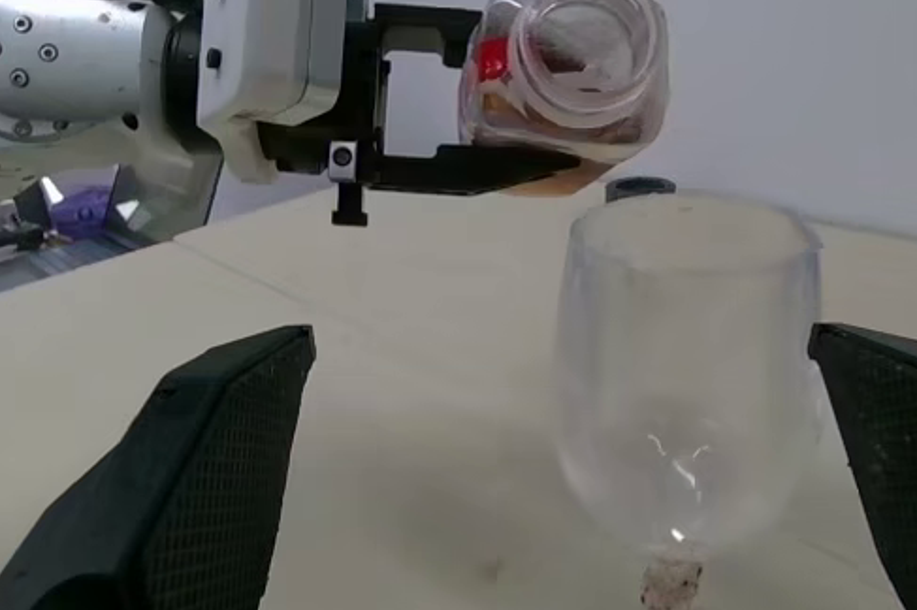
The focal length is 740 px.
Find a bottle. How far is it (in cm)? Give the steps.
Pixel: (565, 70)
Endpoints: (462, 79), (667, 79)
Span in the image = 667 − 462 = 205 px
True span ≈ 6.3 cm
Distance = focal length × true span ÷ span in the image = 740 × 6.3 ÷ 205 = 22.7 cm
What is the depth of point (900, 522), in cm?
8.1
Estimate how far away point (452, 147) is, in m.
0.244
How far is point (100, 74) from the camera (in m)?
0.242
